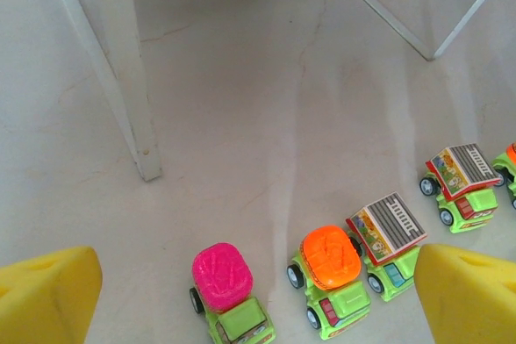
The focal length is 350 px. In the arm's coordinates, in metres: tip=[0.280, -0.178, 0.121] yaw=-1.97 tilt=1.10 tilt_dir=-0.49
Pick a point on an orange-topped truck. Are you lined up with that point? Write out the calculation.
Orange-topped truck: at (329, 262)
Going straight down, the gripper lands at: (226, 313)
Offset right in the image ≈ 0.049 m
Offset up in the image ≈ 0.023 m
Image right, in the arm's axes = (cos(yaw), sin(yaw)) = (cos(-1.97), sin(-1.97)) = (-0.389, -0.921)
Image up, in the arm's axes = (-sin(yaw), cos(yaw)) = (0.921, -0.389)
Move = offset right × image right + offset up × image up = 0.049 × (-0.389, -0.921) + 0.023 × (0.921, -0.389) = (0.002, -0.054) m
Target = tip + move = (0.280, -0.178) + (0.002, -0.054) = (0.282, -0.232) m
Distance to move = √(0.002² + (-0.054)²) = 0.054 m
Lined up (within 0.02 m)? 0.054 ≥ 0.02, so no
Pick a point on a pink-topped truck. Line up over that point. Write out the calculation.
Pink-topped truck: at (225, 284)
Going straight down, the gripper lands at: (226, 313)
Offset right in the image ≈ -0.002 m
Offset up in the image ≈ 0.011 m
Image right, in the arm's axes = (cos(yaw), sin(yaw)) = (cos(-1.97), sin(-1.97)) = (-0.389, -0.921)
Image up, in the arm's axes = (-sin(yaw), cos(yaw)) = (0.921, -0.389)
Move = offset right × image right + offset up × image up = -0.002 × (-0.389, -0.921) + 0.011 × (0.921, -0.389) = (0.011, -0.002) m
Target = tip + move = (0.280, -0.178) + (0.011, -0.002) = (0.291, -0.180) m
Distance to move = √(0.011² + (-0.002)²) = 0.011 m
Lined up before moving (within 0.02 m)? 0.011 < 0.02, so yes
